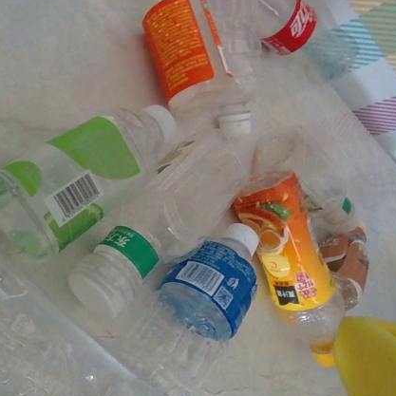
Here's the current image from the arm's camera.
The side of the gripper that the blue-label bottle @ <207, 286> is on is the right.
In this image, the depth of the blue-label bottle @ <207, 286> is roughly 25.7 cm.
